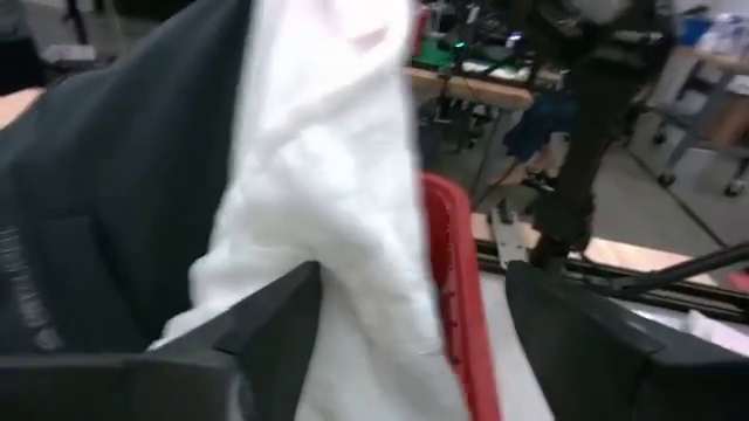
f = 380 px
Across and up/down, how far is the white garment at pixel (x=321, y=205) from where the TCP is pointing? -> Left 0.025 metres, then up 0.023 metres
